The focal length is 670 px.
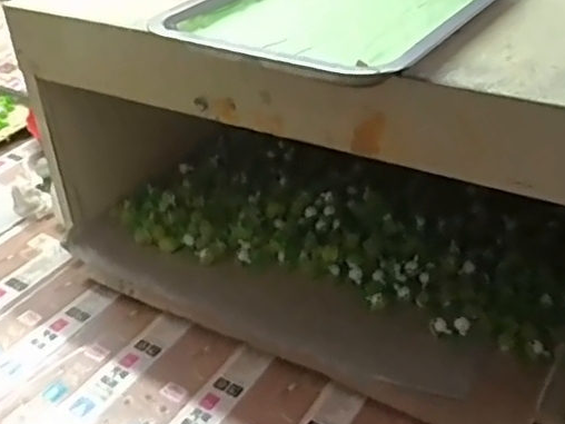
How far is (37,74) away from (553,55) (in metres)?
0.47

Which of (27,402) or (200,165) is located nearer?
(27,402)

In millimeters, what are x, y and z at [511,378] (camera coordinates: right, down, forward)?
(197, 145, 580)

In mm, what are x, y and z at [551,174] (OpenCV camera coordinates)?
(174, -24, 438)

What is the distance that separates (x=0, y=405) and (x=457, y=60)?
0.48 metres

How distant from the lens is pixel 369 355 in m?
0.60

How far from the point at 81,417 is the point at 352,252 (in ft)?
0.99

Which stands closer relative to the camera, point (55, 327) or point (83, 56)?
point (83, 56)

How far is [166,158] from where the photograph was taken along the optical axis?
843 mm

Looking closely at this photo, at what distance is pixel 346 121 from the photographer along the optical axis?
1.626 feet

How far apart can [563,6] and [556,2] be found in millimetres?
15

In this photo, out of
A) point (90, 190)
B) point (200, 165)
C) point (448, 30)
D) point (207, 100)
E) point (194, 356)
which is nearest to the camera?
point (448, 30)

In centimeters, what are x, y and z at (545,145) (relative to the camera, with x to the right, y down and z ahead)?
(16.7, -4.2, 43.0)

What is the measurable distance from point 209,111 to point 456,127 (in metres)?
0.21

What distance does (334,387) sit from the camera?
582 mm

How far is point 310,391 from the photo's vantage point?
58.1 centimetres

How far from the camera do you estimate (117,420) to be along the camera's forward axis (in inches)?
22.45

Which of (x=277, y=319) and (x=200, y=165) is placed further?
(x=200, y=165)

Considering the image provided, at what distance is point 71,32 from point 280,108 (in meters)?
0.22

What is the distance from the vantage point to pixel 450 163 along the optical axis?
1.545 ft

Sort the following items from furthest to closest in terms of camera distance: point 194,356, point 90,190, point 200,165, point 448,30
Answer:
point 200,165 → point 90,190 → point 194,356 → point 448,30

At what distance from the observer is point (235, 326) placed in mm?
652

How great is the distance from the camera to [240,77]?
532 millimetres
